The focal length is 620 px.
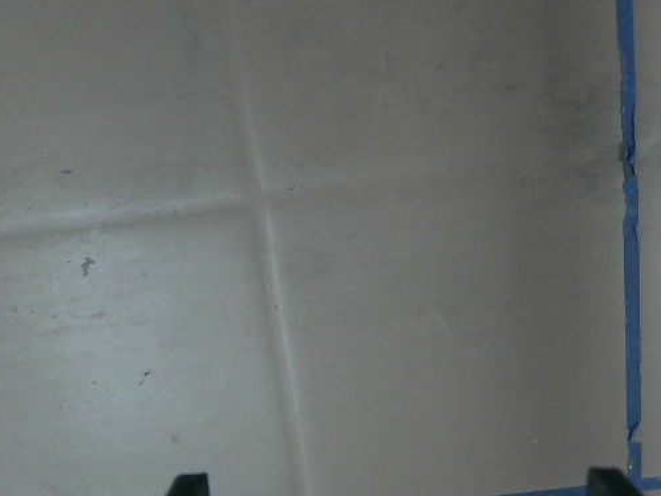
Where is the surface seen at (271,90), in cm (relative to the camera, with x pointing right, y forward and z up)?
(-3.7, 38.9, 9.8)

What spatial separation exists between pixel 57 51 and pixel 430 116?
234 millimetres

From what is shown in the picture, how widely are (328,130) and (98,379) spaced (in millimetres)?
233

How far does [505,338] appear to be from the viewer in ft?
1.368

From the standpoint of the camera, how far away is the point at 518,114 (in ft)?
1.274

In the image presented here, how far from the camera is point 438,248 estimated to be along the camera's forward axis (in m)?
0.406

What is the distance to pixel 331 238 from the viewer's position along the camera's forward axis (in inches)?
16.00

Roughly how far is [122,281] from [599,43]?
34.1 cm

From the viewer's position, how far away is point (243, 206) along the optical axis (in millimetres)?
404

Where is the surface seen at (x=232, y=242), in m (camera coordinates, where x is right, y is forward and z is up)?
(-0.064, 0.409, 0.004)

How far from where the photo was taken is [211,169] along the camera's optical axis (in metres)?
0.400

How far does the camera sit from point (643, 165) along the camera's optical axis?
1.288 feet

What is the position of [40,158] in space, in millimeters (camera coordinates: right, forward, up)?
(-185, 401, 57)

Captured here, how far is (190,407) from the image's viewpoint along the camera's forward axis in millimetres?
432

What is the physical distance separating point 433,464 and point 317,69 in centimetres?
28.3

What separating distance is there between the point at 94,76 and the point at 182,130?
6.2 cm

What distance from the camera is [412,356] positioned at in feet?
1.380

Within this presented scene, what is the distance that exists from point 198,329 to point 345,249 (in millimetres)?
114
